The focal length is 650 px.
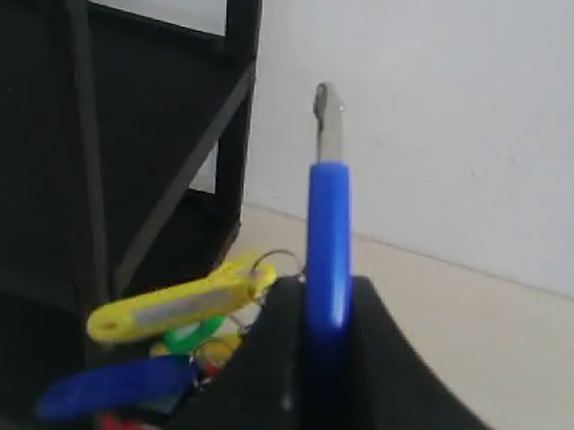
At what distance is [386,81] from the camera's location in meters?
0.469

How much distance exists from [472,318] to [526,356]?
0.161 feet

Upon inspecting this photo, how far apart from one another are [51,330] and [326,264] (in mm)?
424

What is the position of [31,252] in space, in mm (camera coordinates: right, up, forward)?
(-117, -16, 314)

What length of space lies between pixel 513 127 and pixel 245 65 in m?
0.198

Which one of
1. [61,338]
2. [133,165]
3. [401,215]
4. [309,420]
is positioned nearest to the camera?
[309,420]

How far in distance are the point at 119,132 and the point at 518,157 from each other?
11.38 inches

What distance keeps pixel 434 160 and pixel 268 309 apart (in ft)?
1.391

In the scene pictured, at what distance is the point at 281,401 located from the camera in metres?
0.079

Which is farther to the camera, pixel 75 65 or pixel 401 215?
pixel 401 215

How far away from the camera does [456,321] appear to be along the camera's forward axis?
54.0cm

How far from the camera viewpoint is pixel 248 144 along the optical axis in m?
0.549

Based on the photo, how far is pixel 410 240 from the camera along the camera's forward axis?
1.884 feet

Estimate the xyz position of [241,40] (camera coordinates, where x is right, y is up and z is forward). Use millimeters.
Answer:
(-31, 117, 433)

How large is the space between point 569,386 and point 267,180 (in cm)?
29.0

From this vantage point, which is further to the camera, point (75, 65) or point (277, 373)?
point (75, 65)

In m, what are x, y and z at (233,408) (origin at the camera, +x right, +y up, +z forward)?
(-0.006, -0.022, 0.078)

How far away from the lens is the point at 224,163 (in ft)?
1.710

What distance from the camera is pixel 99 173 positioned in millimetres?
269

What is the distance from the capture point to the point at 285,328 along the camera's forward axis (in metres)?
0.097

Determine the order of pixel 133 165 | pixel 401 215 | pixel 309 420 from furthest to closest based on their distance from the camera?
pixel 401 215 → pixel 133 165 → pixel 309 420

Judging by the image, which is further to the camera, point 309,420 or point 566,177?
point 566,177

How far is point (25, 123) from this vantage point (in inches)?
14.98
